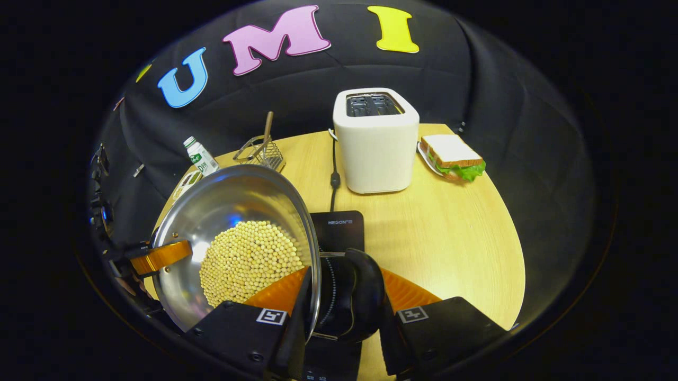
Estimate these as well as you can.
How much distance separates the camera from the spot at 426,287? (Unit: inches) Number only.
7.3

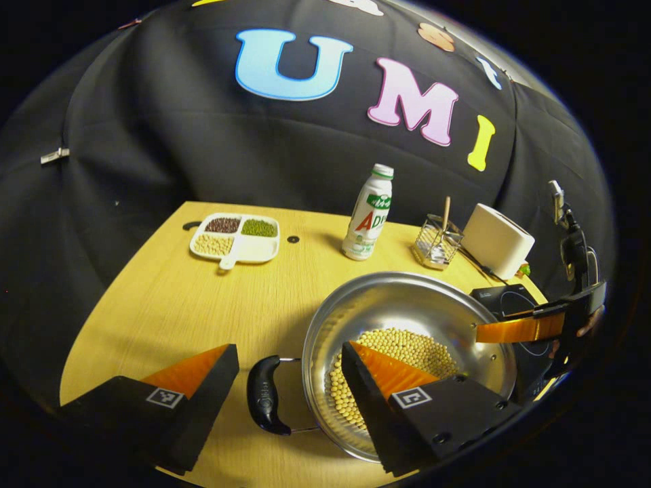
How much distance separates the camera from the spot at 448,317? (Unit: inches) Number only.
11.0

